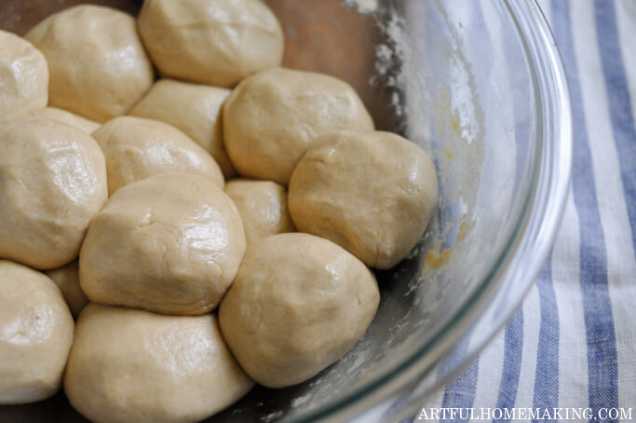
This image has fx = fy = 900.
Check which of pixel (29,60) and the dough ball @ (163,245) is farther from the camera. Answer: pixel (29,60)
How far away from the viewer does pixel (70,301) sit? Answer: 0.301m
please estimate depth for pixel (201,193) Answer: 0.294m
